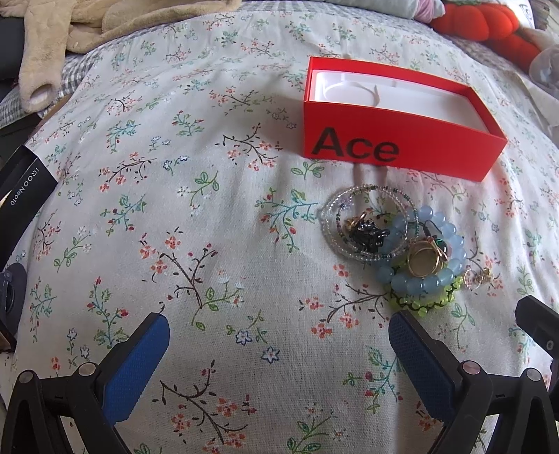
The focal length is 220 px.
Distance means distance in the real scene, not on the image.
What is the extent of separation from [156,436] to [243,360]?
0.249 feet

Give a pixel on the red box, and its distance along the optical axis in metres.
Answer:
(402, 150), 0.189 metres

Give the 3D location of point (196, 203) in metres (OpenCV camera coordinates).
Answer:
(-0.065, -0.024, 0.191)

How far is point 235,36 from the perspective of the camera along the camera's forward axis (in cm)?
36.9

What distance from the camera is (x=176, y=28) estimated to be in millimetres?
366

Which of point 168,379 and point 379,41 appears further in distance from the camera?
point 379,41

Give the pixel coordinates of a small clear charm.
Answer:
(475, 278)

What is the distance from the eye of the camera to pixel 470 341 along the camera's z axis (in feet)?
0.393

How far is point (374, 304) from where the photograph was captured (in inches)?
5.99

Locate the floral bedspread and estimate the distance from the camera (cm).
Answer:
(210, 217), 18.6 cm

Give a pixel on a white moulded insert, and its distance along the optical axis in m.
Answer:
[384, 94], 0.209 m

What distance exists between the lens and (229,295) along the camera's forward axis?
6.11 inches

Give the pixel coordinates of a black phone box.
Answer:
(21, 189)

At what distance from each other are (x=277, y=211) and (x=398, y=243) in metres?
0.091

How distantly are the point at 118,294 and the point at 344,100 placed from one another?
0.793 ft

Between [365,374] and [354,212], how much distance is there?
0.379 feet

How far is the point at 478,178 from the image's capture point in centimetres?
19.0

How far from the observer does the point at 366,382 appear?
4.81 inches

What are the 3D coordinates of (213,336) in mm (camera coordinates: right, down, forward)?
(-39, 59, 139)

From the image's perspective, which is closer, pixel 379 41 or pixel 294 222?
pixel 294 222

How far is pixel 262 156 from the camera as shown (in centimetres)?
21.2

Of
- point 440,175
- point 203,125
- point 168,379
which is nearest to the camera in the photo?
point 168,379
